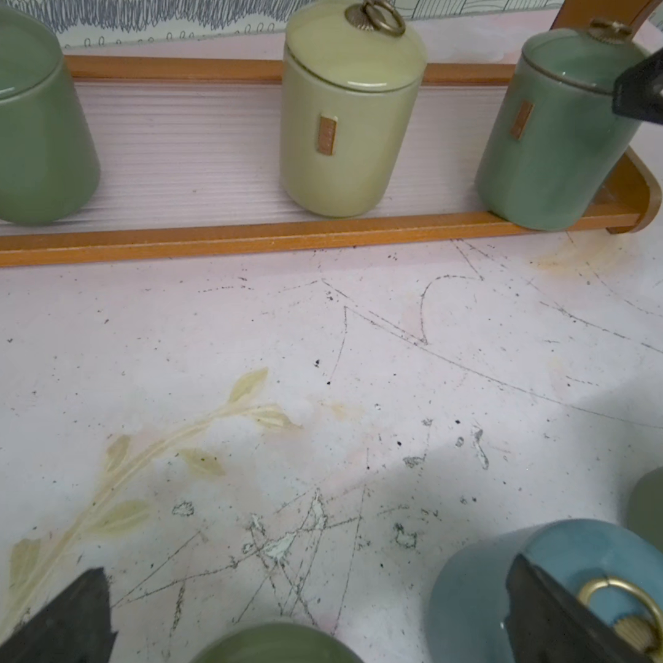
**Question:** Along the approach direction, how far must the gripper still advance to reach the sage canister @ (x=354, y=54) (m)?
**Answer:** 0.189 meters

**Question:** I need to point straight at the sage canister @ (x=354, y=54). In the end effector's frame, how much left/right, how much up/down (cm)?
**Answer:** right: 2.2 centimeters, then up: 12.2 centimeters

